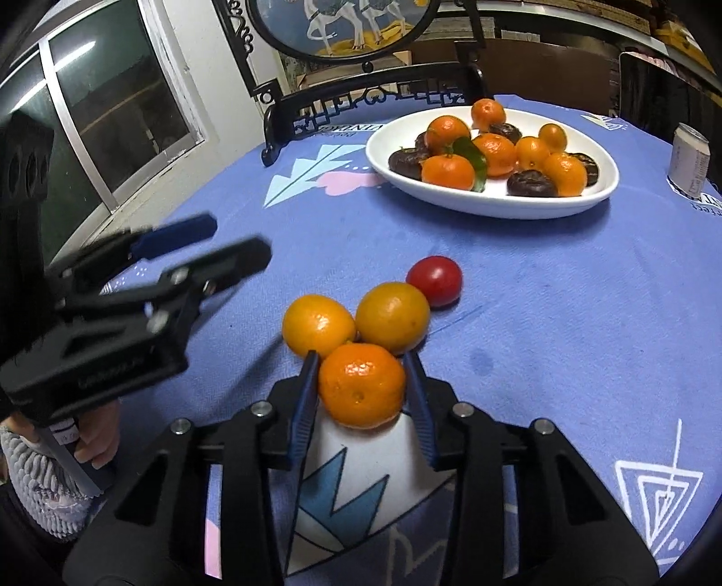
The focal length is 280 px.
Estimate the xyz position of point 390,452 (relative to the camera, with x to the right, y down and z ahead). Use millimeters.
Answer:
(13, 75, 109)

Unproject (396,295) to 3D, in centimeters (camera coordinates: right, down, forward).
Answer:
(1.6, 0.4, 12.7)

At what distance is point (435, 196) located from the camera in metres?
0.174

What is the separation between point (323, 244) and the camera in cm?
21.8

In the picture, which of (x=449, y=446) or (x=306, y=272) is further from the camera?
(x=306, y=272)

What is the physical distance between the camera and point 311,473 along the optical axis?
0.356 feet

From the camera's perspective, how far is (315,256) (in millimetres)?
211

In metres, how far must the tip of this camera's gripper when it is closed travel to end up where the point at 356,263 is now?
0.084

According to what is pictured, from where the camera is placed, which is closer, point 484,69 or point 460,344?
point 460,344

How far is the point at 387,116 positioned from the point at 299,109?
0.154m

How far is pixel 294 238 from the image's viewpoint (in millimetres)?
234

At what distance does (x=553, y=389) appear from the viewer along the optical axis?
0.342 ft

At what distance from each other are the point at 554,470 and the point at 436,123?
256 millimetres

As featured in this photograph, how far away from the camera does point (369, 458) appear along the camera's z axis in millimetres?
109

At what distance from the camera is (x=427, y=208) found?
0.218m

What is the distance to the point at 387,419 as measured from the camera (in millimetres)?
107

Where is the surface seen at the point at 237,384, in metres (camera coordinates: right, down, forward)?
(-0.076, 0.060, 0.150)

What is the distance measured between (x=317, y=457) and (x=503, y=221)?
0.199m

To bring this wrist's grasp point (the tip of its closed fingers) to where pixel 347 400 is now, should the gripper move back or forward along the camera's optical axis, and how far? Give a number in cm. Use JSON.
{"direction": "back", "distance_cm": 2.6}

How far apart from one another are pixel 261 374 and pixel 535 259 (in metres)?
0.189

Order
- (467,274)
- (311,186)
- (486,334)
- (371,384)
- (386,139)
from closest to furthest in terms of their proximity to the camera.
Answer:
(371,384) → (486,334) → (467,274) → (386,139) → (311,186)

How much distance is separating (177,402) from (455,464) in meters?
0.178

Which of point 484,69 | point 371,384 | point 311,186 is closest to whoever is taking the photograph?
point 371,384

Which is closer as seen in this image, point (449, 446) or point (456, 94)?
point (449, 446)

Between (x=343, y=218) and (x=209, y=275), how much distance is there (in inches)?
6.08

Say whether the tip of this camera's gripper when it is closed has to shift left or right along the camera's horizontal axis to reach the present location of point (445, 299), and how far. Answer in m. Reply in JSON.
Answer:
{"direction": "right", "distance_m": 0.043}

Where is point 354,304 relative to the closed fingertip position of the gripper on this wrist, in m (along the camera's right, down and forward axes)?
(-0.005, -0.026, 0.042)
